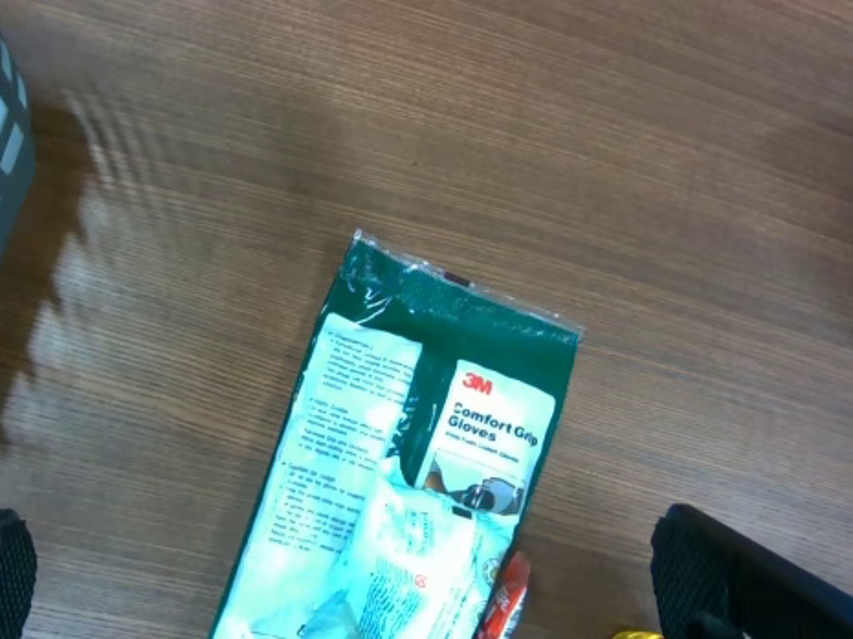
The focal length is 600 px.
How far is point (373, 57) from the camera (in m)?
0.338
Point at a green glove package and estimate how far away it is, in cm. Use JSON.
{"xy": [430, 392], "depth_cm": 30.0}
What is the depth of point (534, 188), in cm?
34.1
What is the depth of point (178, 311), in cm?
30.5
